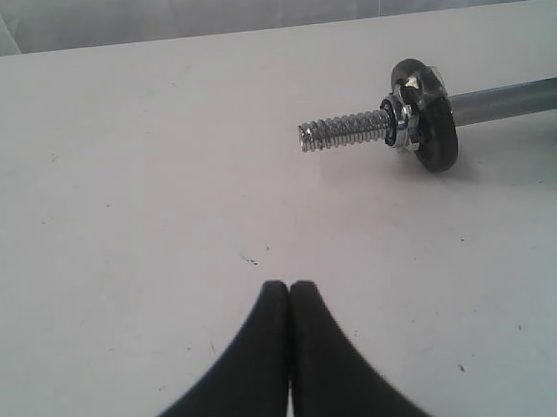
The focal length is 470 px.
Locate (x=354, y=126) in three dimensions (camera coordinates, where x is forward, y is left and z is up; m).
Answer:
(0.362, -0.059, 0.063)

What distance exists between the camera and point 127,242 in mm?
359

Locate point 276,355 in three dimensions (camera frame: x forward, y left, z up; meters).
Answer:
(0.083, 0.000, -0.026)

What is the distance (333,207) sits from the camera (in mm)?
367

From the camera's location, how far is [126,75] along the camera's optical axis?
23.83 inches

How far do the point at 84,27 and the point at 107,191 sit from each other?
1.438 ft

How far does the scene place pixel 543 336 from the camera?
265mm

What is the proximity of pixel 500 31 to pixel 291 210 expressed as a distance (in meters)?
0.412

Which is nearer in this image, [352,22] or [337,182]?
[337,182]

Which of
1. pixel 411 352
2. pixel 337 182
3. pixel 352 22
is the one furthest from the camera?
pixel 352 22

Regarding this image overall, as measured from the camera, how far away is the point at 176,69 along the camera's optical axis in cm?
60.5

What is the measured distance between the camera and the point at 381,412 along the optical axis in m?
0.066

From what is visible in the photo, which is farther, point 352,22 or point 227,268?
point 352,22

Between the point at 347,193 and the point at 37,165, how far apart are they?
29.8 cm

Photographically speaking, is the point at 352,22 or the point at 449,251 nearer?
the point at 449,251

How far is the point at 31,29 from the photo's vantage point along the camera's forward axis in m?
0.732

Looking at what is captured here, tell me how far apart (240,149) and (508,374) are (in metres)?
0.286

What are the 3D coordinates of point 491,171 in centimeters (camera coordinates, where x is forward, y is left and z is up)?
(38.2, -17.1, 3.0)

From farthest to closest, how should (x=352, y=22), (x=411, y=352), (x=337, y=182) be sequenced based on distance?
(x=352, y=22) > (x=337, y=182) > (x=411, y=352)

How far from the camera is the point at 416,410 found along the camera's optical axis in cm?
6.8

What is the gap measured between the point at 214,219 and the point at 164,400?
0.146 metres

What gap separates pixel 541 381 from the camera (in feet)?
0.804

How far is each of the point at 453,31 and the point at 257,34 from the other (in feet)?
0.872
